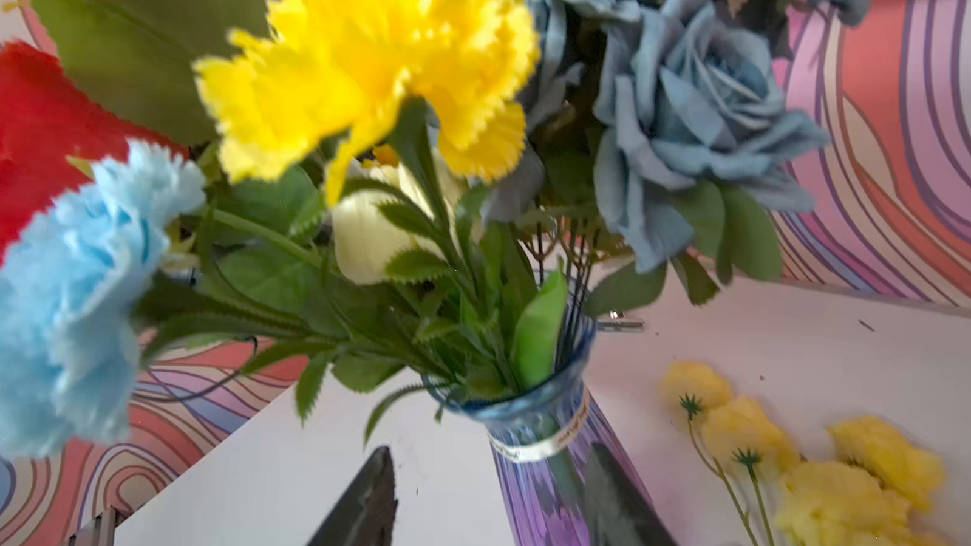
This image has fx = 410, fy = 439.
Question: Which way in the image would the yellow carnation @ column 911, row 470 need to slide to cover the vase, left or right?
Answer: left

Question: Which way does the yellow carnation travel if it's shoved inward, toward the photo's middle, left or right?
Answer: left

